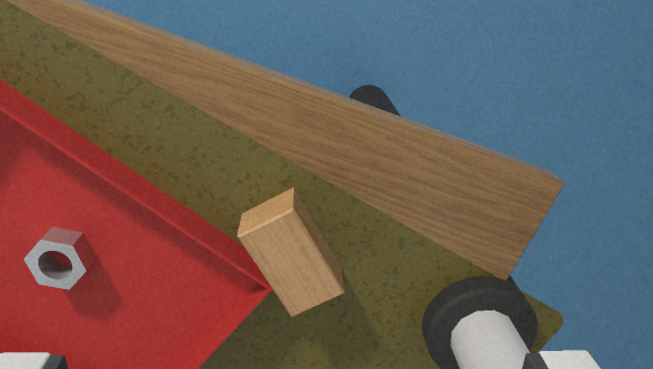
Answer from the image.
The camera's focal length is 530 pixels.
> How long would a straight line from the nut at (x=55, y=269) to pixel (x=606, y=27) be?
I'd say 43.8 inches.
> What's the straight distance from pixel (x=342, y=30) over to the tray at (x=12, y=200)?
They're about 31.7 inches apart.
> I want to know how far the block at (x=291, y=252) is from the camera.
14.4 inches or so.
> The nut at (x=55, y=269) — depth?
Approximately 15.4 inches.
